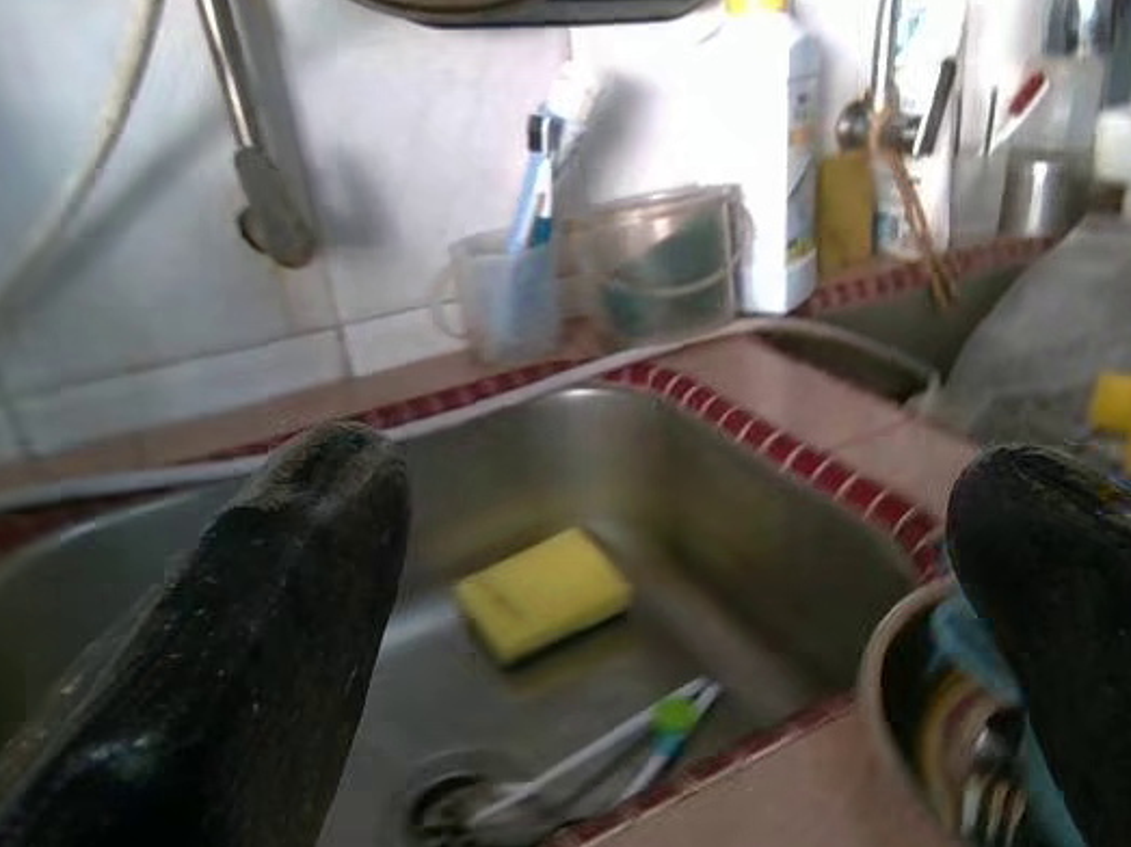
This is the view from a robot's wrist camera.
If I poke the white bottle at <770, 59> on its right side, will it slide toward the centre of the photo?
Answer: yes
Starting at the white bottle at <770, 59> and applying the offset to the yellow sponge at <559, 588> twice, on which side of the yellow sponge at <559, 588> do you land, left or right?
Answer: left
